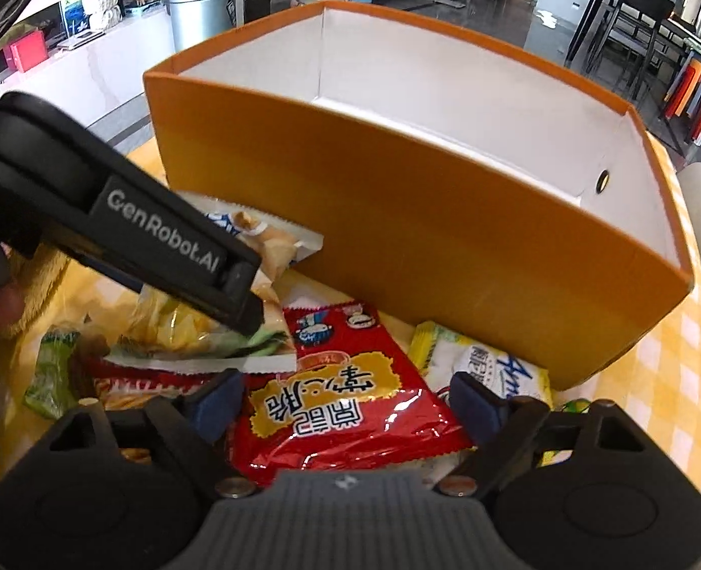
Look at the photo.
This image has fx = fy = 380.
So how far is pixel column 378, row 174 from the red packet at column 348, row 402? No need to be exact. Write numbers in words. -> Four inches
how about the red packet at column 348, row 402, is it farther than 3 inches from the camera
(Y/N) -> Y
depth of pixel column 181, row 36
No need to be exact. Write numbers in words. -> Forty-one inches
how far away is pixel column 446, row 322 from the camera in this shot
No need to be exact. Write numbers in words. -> Eight inches
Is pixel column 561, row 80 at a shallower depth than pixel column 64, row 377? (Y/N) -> N
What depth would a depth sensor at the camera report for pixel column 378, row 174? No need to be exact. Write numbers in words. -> Six inches
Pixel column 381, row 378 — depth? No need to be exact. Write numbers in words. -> Six inches
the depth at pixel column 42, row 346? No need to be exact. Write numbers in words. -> Six inches
